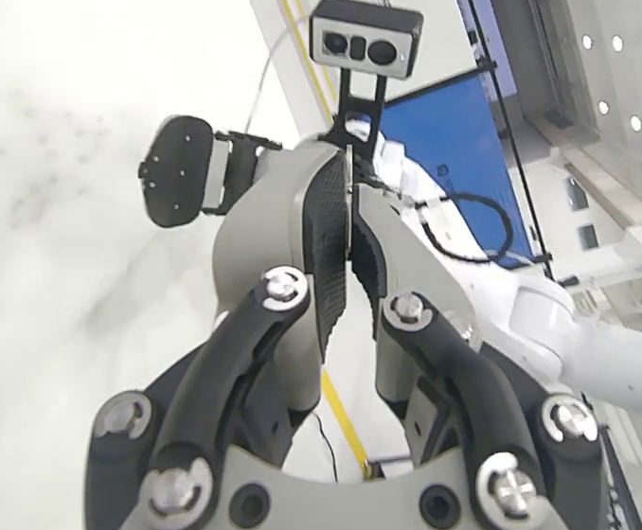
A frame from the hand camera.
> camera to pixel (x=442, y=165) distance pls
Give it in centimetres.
292.2 cm.
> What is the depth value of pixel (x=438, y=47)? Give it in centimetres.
256.2 cm.
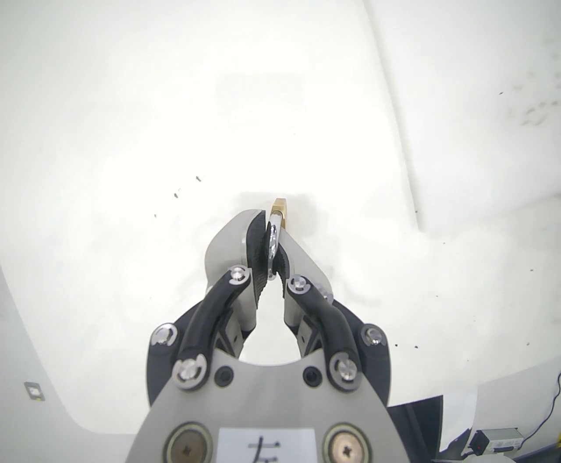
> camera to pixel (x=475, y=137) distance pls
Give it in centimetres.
15.3 cm.
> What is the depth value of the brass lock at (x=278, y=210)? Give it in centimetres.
13.6 cm.
